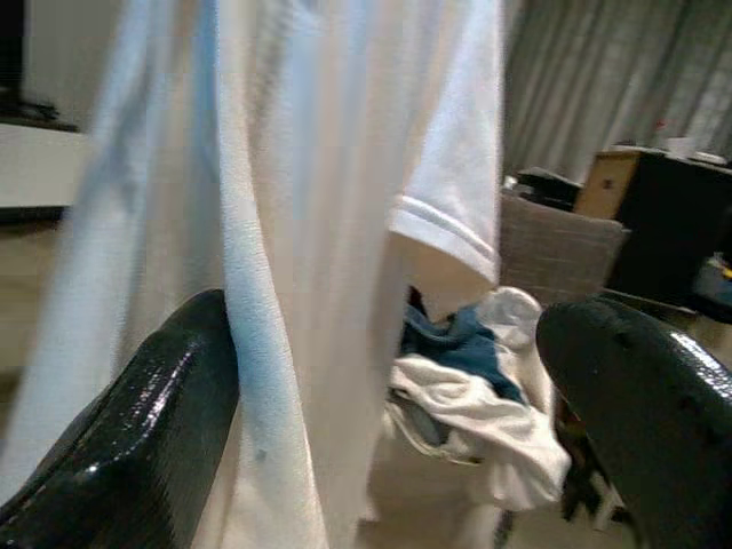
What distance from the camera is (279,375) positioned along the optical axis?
0.084m

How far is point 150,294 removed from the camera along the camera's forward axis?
0.099 m

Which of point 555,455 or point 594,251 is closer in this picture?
point 555,455

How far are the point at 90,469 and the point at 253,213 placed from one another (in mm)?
46

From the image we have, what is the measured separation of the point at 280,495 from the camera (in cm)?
8.7

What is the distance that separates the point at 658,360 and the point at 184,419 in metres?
0.071

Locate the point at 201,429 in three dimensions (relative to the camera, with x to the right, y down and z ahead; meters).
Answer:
(-0.026, 0.025, 0.073)

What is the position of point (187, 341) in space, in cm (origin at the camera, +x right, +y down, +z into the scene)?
(-2.8, 1.1, 7.2)

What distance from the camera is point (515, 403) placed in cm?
38.8

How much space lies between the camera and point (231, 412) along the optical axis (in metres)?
0.085

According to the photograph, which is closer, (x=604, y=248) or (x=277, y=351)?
(x=277, y=351)

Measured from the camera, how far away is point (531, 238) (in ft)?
2.597

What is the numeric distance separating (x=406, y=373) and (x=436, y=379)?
27mm

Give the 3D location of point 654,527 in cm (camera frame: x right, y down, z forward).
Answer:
(4.3, 3.9, 6.9)

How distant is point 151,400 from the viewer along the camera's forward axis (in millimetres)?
62

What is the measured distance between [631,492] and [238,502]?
6.8 cm

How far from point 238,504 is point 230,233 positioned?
0.050m

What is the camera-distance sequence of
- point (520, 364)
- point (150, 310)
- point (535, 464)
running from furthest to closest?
1. point (520, 364)
2. point (535, 464)
3. point (150, 310)

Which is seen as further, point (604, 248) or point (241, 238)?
point (604, 248)

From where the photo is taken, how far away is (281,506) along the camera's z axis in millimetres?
88

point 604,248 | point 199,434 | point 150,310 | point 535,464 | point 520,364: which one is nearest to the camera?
point 199,434

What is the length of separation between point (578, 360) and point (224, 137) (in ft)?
0.260

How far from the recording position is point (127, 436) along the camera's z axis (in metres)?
0.058
